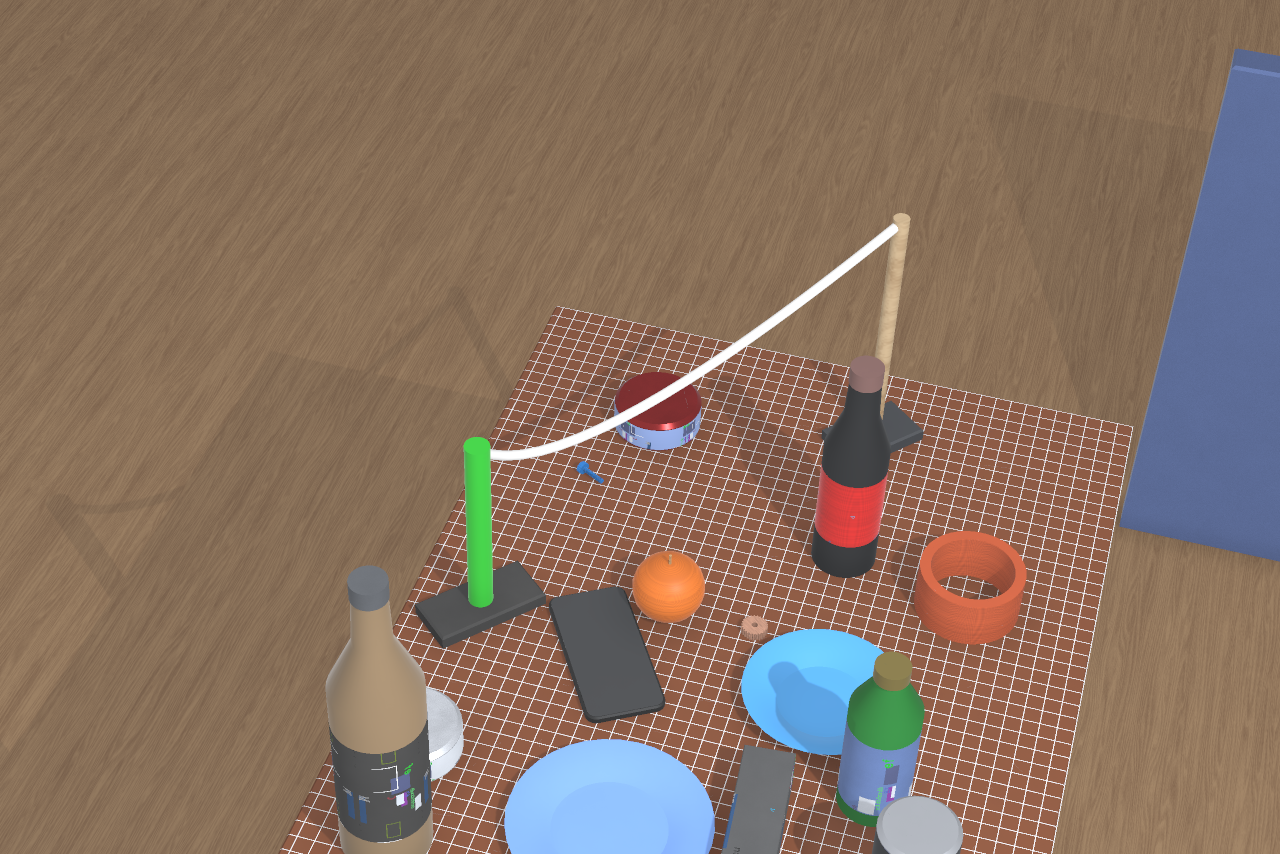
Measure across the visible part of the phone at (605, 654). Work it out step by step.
True size ~ 7.1 cm
Edges: (568, 667), (643, 642)
Size in the image = sqrt((643 - 568)**2 + (667 - 642)**2) = 79 px
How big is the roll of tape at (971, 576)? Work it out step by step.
True size ~ 10.6 cm
Edges: (958, 642), (980, 533)
Size in the image = sqrt((980 - 958)**2 + (642 - 533)**2) = 111 px
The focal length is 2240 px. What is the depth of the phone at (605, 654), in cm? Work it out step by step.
Depth = focal length * true size / size in the image = 2240 * 7.1 / 79 = 201.3 cm
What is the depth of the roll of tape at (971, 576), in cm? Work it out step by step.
Depth = focal length * true size / size in the image = 2240 * 10.6 / 111 = 213.9 cm
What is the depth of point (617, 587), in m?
2.039
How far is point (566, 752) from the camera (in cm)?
188.8
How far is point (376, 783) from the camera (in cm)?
173.1
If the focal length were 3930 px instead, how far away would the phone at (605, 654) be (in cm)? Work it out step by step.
Depth = focal length * true size / size in the image = 3930 * 7.1 / 79 = 353.2 cm
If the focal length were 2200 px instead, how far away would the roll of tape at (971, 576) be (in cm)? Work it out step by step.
Depth = focal length * true size / size in the image = 2200 * 10.6 / 111 = 210.1 cm
